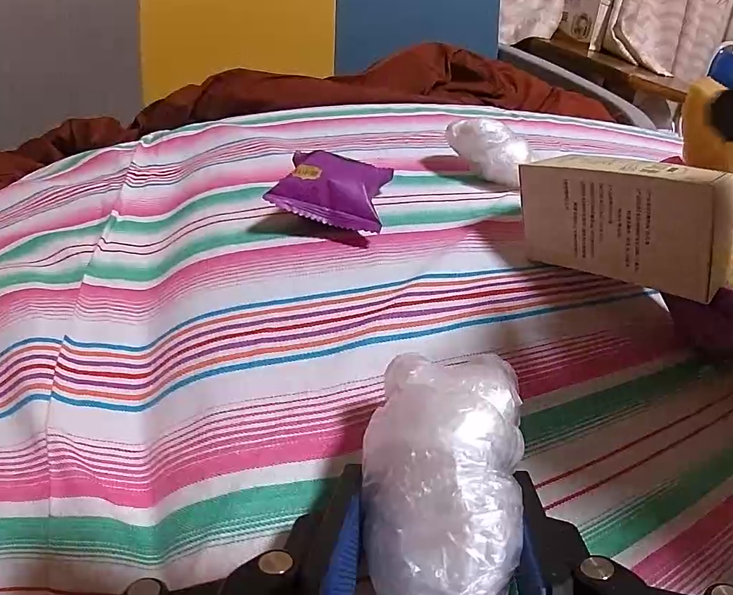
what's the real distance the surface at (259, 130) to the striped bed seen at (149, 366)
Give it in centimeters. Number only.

22.8

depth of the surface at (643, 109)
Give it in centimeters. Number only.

90.3

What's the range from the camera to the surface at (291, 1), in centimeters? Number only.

70.8

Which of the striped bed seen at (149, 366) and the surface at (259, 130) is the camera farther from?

surface at (259, 130)

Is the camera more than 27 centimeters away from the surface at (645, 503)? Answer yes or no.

No

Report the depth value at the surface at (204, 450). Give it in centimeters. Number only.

13.0

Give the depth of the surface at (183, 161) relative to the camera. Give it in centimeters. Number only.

29.5

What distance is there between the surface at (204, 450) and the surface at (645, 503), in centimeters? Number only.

14.7

